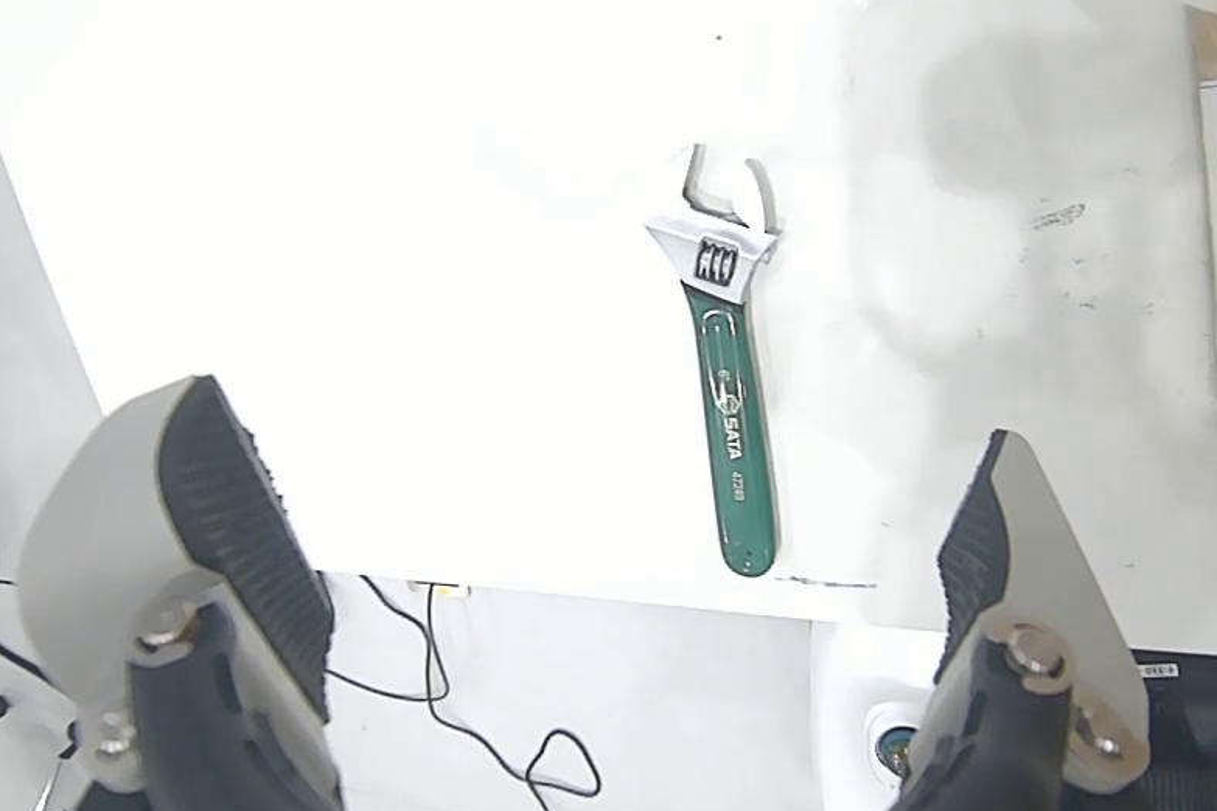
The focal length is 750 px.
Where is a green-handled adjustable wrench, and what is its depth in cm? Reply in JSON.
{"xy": [717, 249], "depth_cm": 23.4}
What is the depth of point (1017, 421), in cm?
23.3
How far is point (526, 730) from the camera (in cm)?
126.8
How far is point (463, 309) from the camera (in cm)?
28.1
